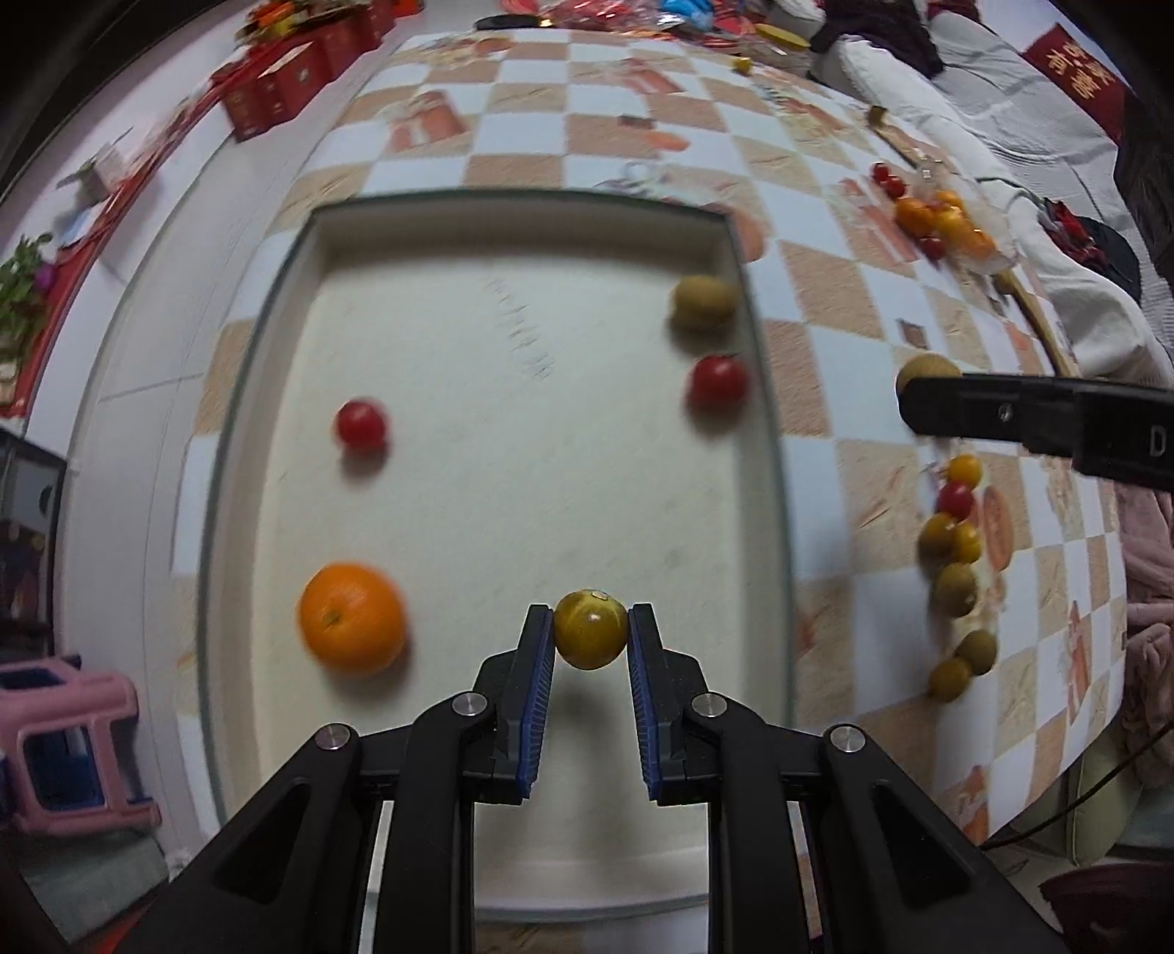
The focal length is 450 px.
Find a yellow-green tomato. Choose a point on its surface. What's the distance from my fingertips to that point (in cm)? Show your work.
Where the fingertips would meet: at (590, 619), depth: about 13.1 cm
Yellow-green tomato: at (591, 630), depth: about 11.3 cm
Ahead = object depth - fingertip depth = 11.3 - 13.1 = -1.8 cm
Right of the fingertips: about 0.0 cm
Down from the fingertips: about -0.2 cm
Distance = sqrt(ahead^2 + right^2 + down^2) = sqrt((-1.8)^2 + 0.0^2 + (-0.2)^2) = 1.8 cm
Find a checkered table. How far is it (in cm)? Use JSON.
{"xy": [844, 470], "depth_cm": 19.3}
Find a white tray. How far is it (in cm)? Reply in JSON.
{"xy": [514, 206], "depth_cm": 17.9}
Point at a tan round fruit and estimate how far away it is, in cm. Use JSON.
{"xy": [703, 301], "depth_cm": 17.7}
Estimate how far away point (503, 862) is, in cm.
13.3
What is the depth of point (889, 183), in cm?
26.0
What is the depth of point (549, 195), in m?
0.175
